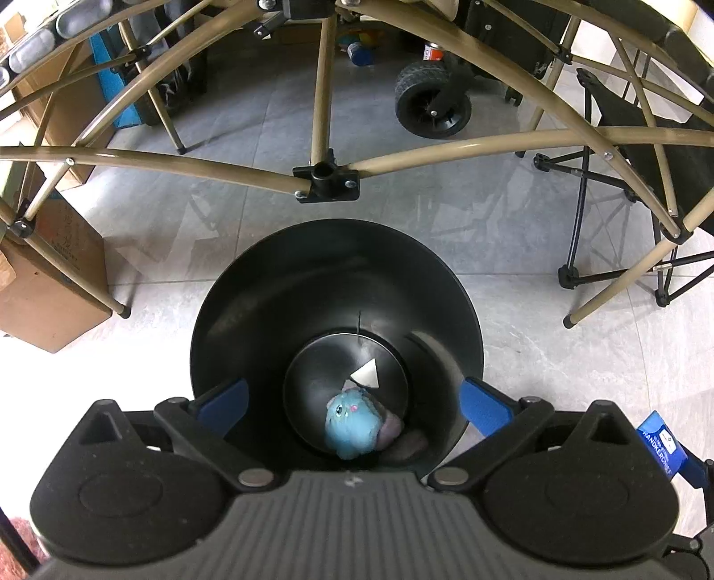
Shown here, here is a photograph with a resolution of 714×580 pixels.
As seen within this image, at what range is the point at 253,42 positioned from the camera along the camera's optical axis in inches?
36.25

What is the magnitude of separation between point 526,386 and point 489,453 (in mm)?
494

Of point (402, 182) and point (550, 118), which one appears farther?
point (550, 118)

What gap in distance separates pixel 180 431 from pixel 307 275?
0.264 m

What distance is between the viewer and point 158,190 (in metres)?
0.641

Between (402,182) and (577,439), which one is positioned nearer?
(577,439)

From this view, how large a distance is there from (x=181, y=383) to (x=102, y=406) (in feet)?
1.546

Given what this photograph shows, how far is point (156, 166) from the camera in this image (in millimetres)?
199

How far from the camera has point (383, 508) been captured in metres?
0.051

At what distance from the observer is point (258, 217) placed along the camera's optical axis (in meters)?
0.603

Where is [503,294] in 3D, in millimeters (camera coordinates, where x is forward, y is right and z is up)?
(542, 257, 6)

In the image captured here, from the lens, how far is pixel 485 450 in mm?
68

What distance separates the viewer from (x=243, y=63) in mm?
862

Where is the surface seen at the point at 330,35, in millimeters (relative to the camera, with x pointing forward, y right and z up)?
(246, -24, 251)

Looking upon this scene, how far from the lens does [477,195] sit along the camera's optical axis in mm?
626

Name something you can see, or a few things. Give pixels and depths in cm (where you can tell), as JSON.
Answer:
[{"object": "small white scrap", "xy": [366, 378], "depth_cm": 47.6}, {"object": "fluffy light-blue plush toy", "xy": [351, 424], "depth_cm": 38.7}, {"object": "tall black trash bin", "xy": [268, 313], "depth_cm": 33.4}, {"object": "cardboard box", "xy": [49, 284]}]

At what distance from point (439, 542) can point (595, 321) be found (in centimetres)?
65.8
